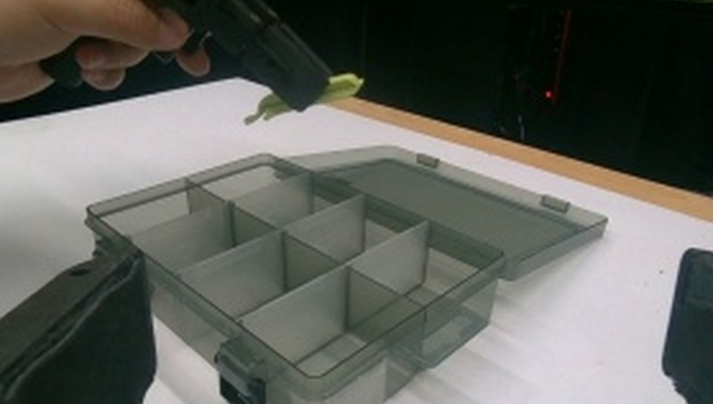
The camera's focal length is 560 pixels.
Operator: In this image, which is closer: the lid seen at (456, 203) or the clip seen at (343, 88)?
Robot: Pretty sure it's the clip.
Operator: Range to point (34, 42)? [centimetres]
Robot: Around 25.5cm.
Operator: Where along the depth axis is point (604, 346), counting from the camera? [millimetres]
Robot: Around 273mm.
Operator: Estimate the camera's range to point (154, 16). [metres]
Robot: Close to 0.263m.
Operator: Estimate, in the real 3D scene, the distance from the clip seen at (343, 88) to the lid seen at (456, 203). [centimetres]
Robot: It's about 15.5cm.
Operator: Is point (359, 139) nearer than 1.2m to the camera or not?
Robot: yes
